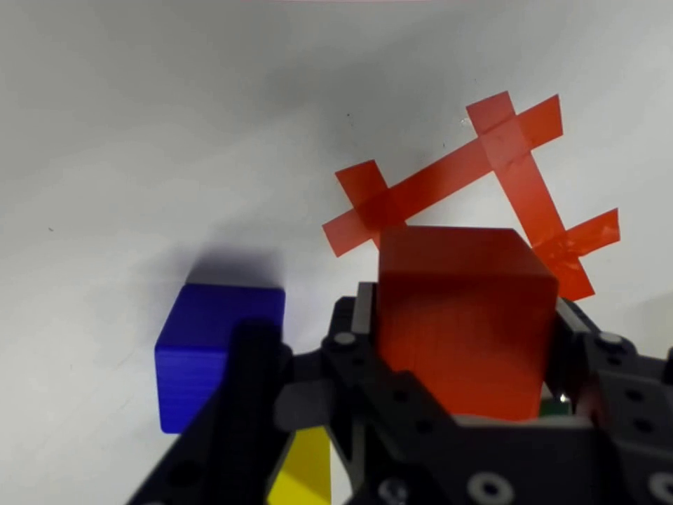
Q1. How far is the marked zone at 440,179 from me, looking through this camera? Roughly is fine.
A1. 0.22 metres

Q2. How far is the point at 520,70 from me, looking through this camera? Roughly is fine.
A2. 0.20 metres

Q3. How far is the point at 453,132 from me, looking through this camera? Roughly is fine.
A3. 0.21 metres

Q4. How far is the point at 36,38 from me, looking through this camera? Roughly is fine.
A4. 0.19 metres

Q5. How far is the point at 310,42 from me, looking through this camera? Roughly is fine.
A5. 0.19 metres

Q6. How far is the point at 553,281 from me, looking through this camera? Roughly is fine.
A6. 0.13 metres

